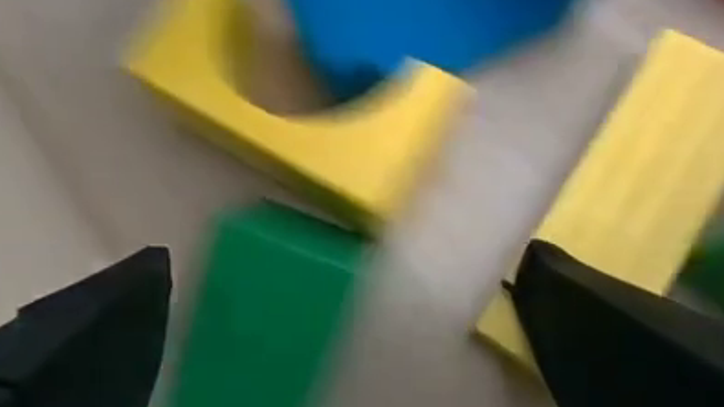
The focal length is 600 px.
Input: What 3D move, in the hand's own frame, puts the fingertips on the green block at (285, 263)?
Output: 0.5 in to the left; 0.1 in up; 0.1 in back
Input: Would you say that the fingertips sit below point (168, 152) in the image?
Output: yes
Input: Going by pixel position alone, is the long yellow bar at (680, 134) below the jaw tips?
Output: no
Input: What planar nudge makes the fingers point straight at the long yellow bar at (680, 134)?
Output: 2.3 in to the right; 0.9 in up
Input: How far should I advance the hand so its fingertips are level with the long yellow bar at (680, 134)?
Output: about 0.2 in
